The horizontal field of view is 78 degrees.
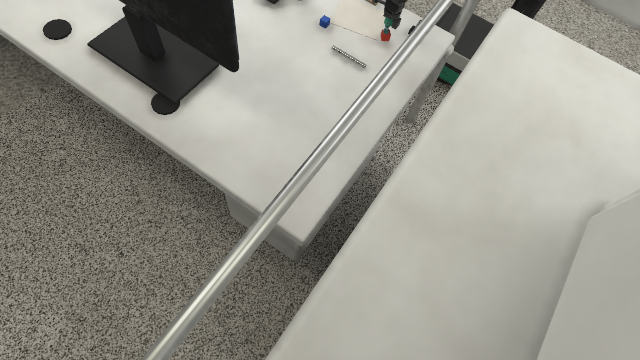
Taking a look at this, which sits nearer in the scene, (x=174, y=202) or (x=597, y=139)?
(x=597, y=139)

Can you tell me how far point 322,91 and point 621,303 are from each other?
1.158 metres

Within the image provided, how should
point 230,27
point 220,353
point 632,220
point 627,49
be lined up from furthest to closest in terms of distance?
point 627,49
point 220,353
point 230,27
point 632,220

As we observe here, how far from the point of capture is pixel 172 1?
3.659ft

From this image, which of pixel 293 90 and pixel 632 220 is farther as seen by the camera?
pixel 293 90

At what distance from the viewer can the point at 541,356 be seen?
696 millimetres

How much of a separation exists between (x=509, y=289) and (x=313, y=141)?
2.606ft

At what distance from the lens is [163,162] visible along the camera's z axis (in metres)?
2.179

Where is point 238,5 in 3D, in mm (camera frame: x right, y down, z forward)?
(-345, -739, 1679)

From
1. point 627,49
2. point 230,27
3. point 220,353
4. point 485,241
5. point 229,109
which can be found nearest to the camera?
point 485,241

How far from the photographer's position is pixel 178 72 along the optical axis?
146.4 centimetres

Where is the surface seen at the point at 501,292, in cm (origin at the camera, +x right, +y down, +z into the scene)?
(40.8, 25.3, 89.1)

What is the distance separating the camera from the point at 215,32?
110.5cm

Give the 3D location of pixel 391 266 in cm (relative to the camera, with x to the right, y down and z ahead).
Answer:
(16.1, 19.4, 89.1)

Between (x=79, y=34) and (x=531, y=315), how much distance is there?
176.1cm

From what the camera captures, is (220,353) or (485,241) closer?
(485,241)

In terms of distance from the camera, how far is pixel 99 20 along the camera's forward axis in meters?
1.566

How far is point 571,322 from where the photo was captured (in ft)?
2.220

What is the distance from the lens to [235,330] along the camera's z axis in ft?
6.052

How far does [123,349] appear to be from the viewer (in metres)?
1.764

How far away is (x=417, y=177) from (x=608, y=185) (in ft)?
1.704

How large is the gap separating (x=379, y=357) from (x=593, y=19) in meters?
3.432

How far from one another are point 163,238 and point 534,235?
5.502 feet
